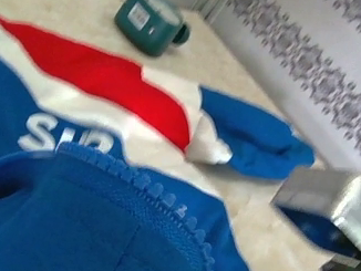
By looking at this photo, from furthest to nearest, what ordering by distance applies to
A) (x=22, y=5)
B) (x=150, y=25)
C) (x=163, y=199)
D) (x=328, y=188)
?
(x=150, y=25)
(x=22, y=5)
(x=328, y=188)
(x=163, y=199)

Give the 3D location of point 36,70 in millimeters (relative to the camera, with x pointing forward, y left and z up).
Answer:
(409, 134, 60)

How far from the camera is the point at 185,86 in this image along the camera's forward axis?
557 millimetres

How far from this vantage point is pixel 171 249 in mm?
91

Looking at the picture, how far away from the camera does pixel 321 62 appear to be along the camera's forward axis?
2.511 ft

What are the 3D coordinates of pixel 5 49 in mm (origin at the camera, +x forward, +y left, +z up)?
(395, 157, 77)

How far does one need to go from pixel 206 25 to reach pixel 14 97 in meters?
0.54

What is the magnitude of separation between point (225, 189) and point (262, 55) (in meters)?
0.43

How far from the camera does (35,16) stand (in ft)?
1.71

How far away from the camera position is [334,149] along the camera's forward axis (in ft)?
2.47

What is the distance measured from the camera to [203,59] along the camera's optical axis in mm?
721

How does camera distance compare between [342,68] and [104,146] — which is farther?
[342,68]

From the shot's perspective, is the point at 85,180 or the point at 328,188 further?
the point at 328,188

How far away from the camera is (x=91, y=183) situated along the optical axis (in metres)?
0.09

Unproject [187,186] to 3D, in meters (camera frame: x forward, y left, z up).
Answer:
(0.411, -0.007, -0.048)

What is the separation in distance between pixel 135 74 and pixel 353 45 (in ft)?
1.38

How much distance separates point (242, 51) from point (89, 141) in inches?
22.28

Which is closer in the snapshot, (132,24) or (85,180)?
(85,180)

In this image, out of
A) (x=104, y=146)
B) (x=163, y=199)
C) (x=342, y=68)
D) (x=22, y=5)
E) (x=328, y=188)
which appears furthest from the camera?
(x=342, y=68)

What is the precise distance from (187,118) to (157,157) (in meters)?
0.06

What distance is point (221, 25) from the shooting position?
0.90m

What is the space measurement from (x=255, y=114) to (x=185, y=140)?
0.17m

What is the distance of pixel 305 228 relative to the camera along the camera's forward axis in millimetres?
185
